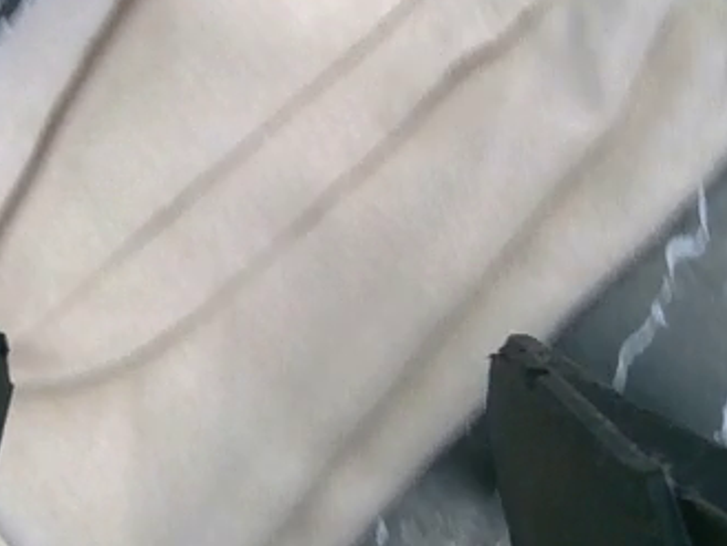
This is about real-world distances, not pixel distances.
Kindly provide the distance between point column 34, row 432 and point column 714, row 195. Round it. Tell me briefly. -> My estimate is 20 cm.
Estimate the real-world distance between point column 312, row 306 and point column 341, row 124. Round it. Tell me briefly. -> Somewhere around 5 cm.
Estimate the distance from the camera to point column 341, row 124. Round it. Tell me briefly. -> Roughly 26 cm.
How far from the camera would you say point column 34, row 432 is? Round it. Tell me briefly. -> Depth: 27 cm.
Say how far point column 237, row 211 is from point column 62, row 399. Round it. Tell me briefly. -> Around 8 cm.
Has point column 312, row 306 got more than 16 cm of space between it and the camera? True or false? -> true
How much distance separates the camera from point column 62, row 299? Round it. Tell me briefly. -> Close to 28 cm.
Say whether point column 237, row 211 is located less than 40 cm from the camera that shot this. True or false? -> true
